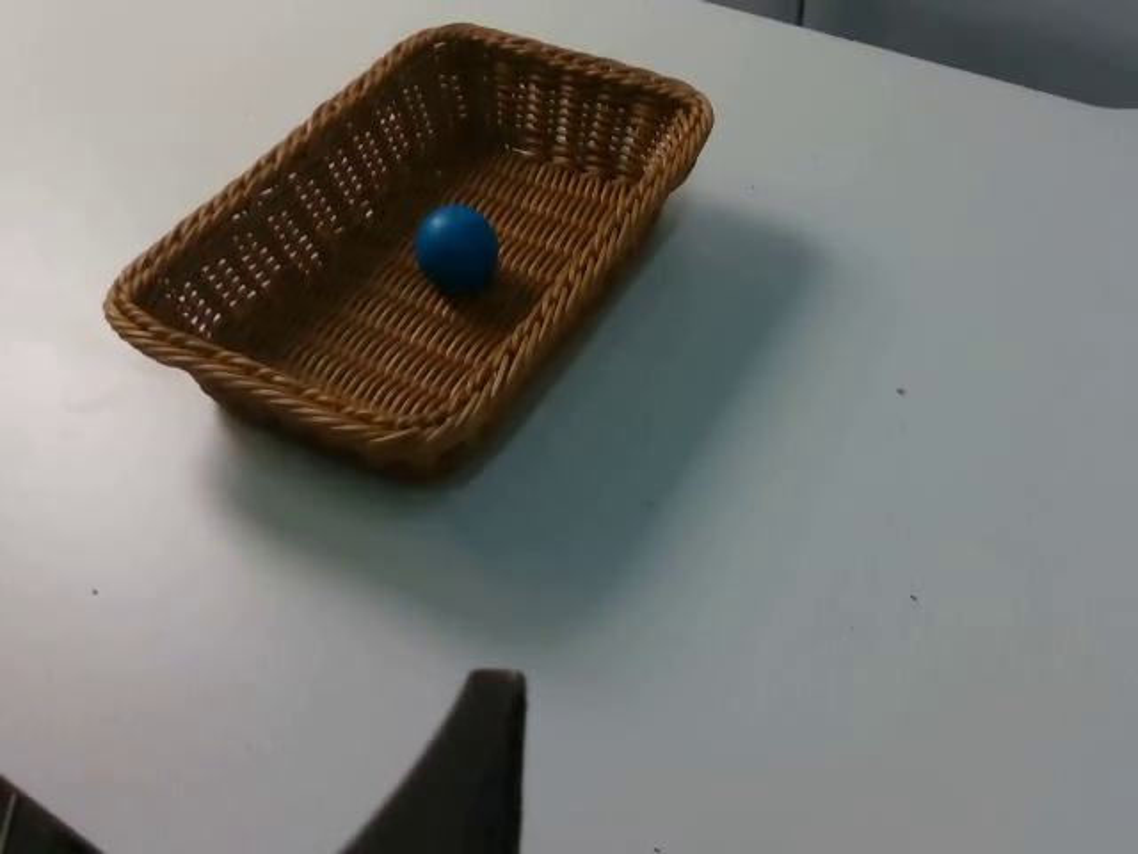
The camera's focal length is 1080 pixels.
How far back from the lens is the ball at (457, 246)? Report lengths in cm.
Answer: 54.9 cm
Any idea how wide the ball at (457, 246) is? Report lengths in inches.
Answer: 1.7 in
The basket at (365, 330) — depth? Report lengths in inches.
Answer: 22.1 in
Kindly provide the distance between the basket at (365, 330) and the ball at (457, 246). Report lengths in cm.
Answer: 6.5 cm
